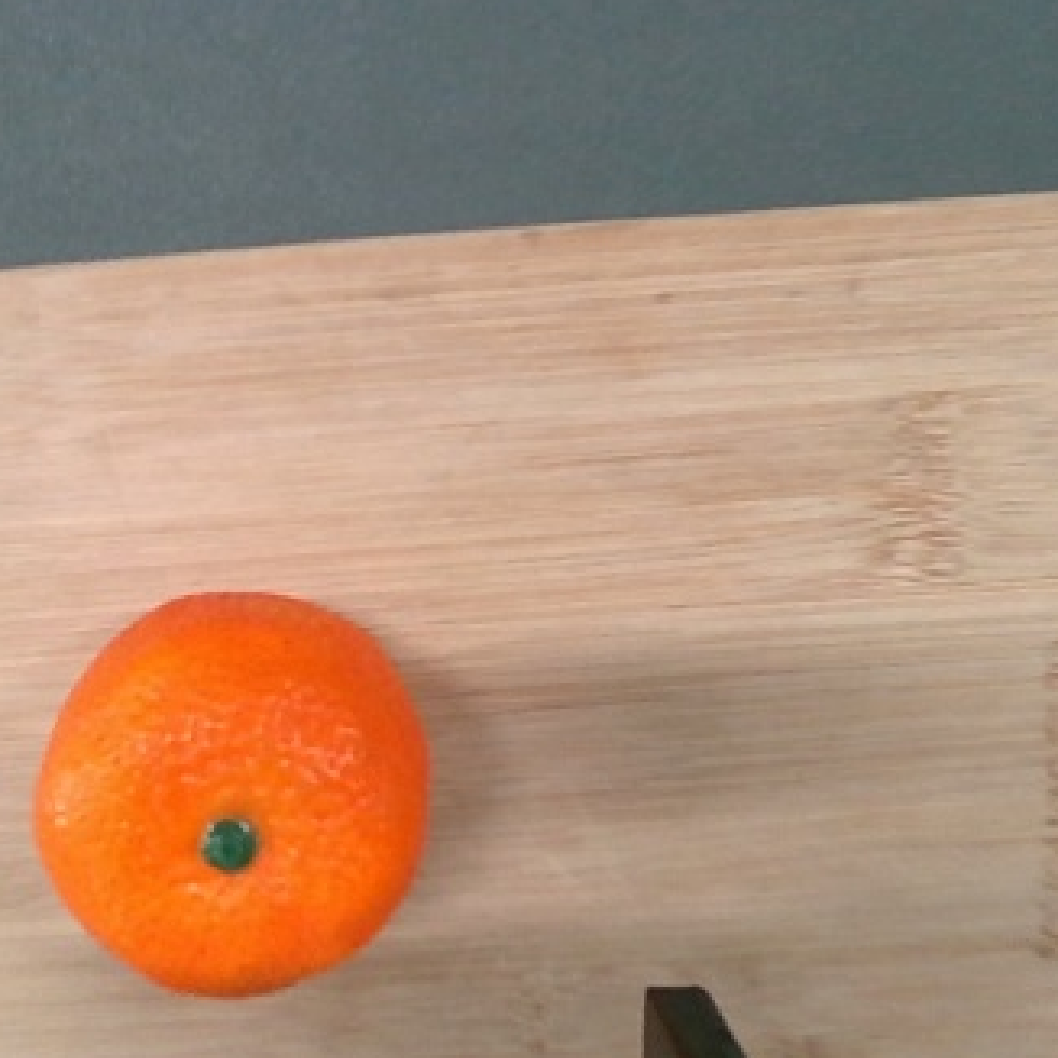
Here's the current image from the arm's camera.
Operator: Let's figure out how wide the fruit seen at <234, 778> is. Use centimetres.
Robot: 6.4cm wide.
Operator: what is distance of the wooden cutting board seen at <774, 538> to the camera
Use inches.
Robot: That's 9.5in.
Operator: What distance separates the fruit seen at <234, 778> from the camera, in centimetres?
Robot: It's roughly 19.7cm from the lens.
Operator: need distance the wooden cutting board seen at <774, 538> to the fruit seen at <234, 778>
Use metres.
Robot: The distance is about 0.116m.
